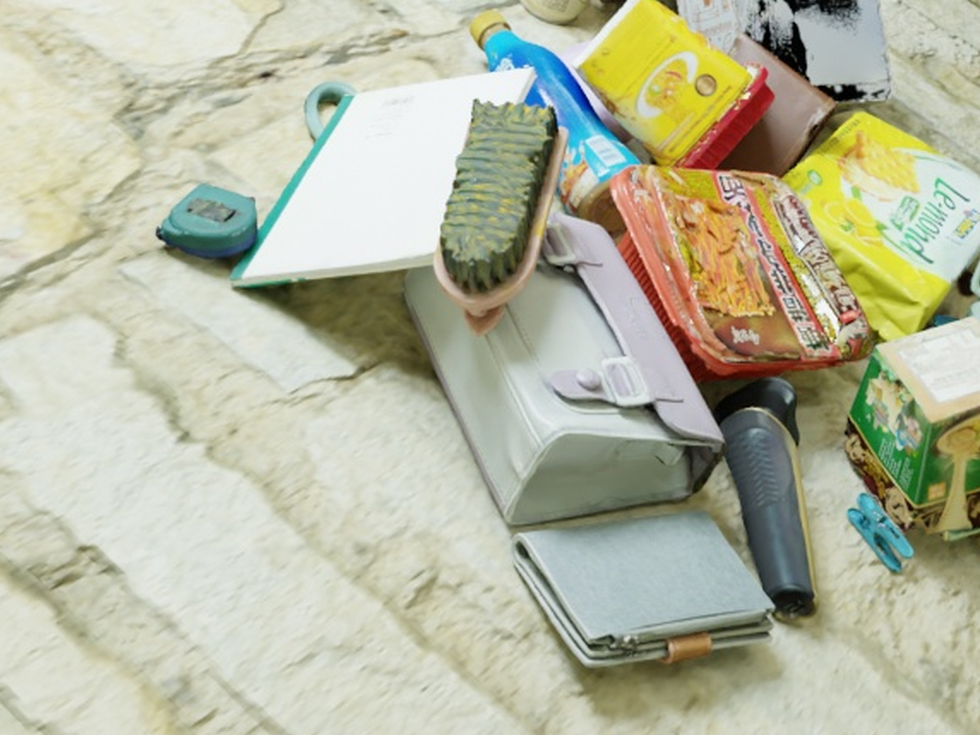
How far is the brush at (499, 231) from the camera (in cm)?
93.7
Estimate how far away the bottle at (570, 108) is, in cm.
119.9
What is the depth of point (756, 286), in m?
1.053
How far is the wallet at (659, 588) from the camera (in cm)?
90.9
